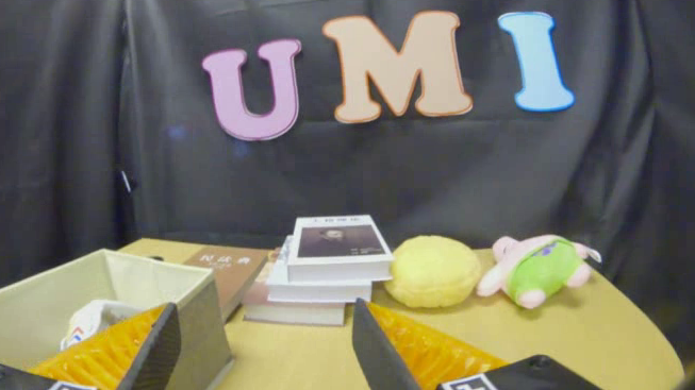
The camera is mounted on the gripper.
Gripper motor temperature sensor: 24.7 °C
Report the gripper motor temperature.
24.7 °C
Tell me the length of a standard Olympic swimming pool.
A standard Olympic swimming pool is 50 metres long.
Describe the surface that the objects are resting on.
A light yellow-brown tabletop
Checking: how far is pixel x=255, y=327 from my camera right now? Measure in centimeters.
49.0 cm.
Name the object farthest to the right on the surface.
A pink and green plush toy
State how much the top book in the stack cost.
I can't tell the book's price from the photo.
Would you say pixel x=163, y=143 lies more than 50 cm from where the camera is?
Yes.
